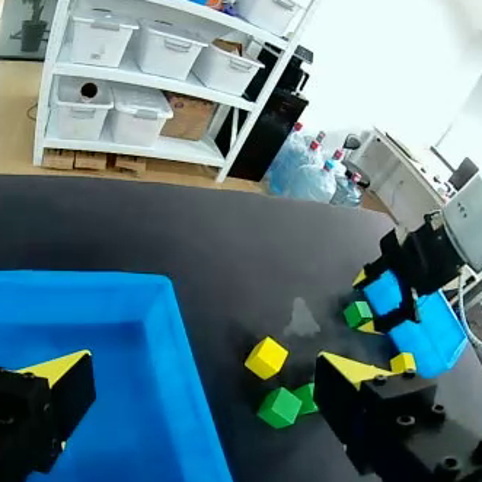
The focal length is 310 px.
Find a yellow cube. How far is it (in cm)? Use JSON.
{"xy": [265, 361], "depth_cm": 29.2}
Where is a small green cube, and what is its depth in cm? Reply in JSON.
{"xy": [303, 392], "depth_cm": 29.4}
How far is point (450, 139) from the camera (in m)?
2.54
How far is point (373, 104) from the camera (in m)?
2.31
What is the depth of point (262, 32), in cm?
120.3
